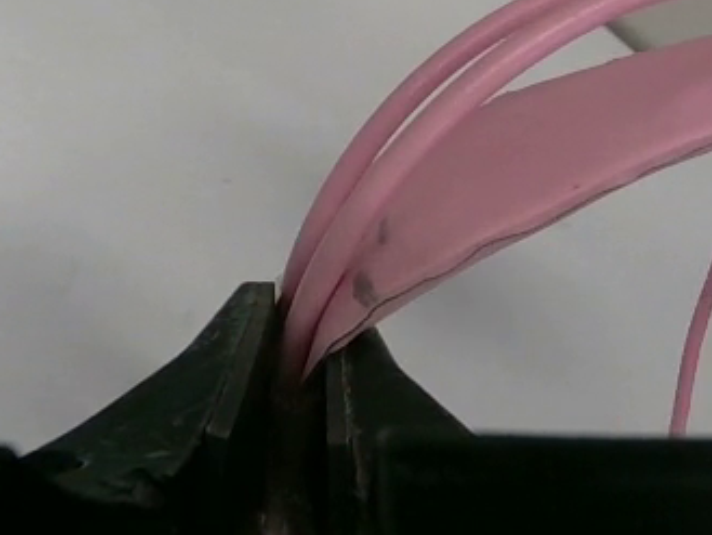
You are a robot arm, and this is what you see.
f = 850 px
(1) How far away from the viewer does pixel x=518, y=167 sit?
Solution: Around 12.4 centimetres.
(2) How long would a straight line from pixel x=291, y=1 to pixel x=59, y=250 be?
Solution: Around 19.1 centimetres.
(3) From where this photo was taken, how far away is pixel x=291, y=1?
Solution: Around 47.7 centimetres.
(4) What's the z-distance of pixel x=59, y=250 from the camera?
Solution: Around 41.5 centimetres.
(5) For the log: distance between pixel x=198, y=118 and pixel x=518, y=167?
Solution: Around 35.0 centimetres.
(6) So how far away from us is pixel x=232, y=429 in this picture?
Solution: Around 8.7 centimetres.
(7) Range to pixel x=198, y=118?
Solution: Around 45.0 centimetres.
